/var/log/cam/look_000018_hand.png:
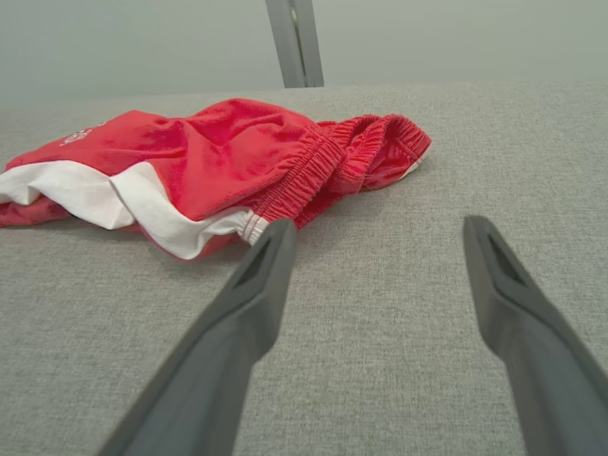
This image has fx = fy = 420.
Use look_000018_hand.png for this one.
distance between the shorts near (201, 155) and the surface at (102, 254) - 85 mm.
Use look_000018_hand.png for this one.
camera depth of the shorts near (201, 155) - 248 mm.
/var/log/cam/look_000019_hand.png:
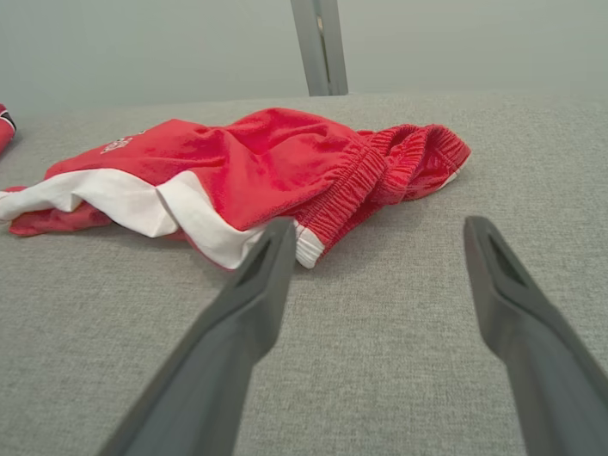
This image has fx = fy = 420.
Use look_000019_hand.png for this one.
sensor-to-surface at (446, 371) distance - 181 mm.
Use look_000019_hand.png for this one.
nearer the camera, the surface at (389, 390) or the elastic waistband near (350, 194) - The surface at (389, 390).
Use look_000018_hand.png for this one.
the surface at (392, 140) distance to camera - 261 mm.
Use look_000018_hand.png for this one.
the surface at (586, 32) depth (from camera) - 589 mm.
